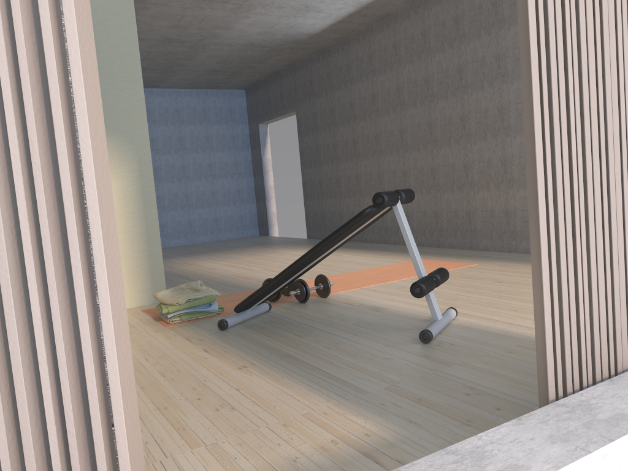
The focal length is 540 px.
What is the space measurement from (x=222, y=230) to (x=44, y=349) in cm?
949

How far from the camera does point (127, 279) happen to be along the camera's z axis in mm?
4199

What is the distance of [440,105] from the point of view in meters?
5.93

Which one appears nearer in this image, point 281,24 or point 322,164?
point 281,24

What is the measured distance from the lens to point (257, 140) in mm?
10061

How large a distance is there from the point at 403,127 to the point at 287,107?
2976 mm

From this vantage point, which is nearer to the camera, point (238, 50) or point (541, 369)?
point (541, 369)

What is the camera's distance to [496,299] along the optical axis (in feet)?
11.2

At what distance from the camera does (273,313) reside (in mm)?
3581

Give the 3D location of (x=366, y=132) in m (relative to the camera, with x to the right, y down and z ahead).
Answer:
(0.69, -1.36, 7.14)

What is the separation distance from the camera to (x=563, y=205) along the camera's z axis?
1285 mm

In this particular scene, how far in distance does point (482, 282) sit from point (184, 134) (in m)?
7.06

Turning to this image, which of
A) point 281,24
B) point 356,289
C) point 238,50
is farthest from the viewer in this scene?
point 238,50

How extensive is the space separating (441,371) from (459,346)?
0.35 meters

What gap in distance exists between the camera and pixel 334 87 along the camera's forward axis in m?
7.65

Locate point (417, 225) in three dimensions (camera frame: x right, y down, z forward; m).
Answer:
(1.23, -0.12, 6.48)

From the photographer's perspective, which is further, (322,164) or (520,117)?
(322,164)

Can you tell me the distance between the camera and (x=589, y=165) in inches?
51.7

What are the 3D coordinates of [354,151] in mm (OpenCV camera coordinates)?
(549, -1151, 7426)

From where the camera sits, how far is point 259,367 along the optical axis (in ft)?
8.21

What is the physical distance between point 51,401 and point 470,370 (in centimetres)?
181

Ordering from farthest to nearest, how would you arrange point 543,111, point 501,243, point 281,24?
point 281,24
point 501,243
point 543,111

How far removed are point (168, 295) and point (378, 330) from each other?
154 centimetres
